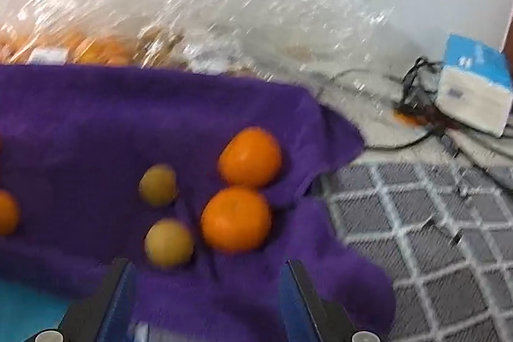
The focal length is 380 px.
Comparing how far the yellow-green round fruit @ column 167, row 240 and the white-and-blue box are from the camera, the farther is the white-and-blue box.
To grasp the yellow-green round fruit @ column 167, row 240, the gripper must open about 2.7 cm.
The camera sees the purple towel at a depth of 31.3 cm.
